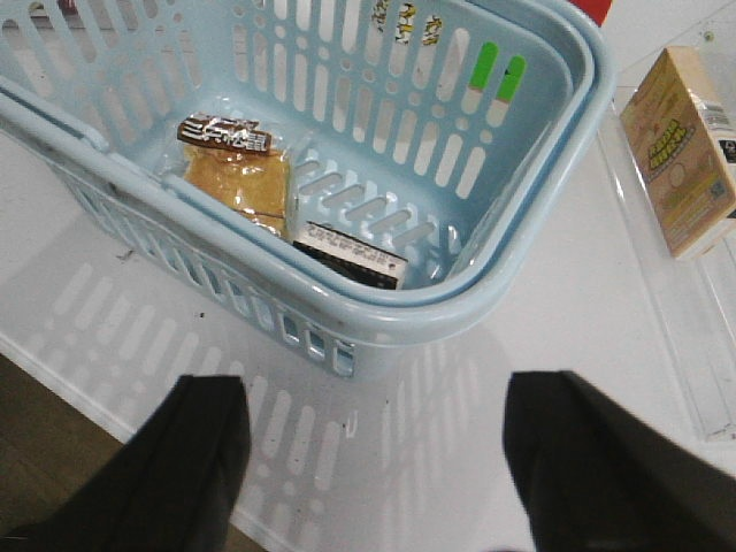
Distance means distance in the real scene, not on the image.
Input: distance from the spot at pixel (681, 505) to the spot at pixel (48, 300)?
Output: 41.7 cm
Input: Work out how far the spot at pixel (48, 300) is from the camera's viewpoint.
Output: 39.7 cm
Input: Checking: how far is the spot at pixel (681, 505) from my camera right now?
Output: 6.9 cm
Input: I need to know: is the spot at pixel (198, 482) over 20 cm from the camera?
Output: No
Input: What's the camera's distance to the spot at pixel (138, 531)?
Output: 7.2 cm
